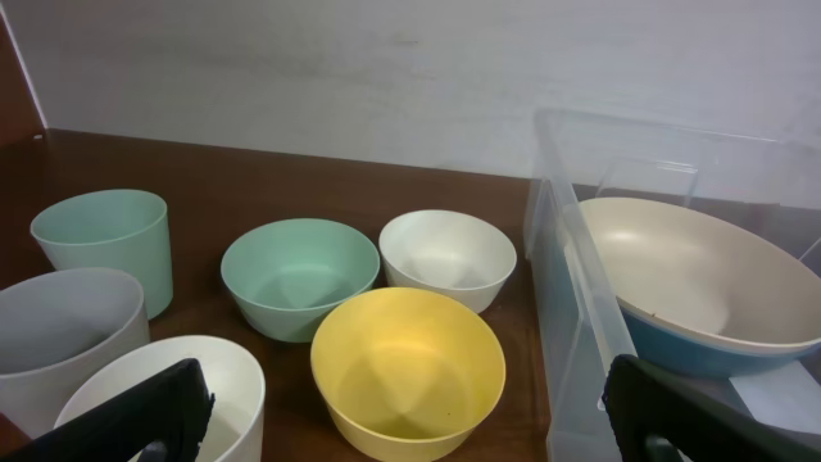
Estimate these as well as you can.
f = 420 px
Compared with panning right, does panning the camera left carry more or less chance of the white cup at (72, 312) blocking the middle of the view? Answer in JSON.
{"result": "more"}

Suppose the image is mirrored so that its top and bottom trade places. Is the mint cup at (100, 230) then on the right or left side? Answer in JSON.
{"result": "left"}

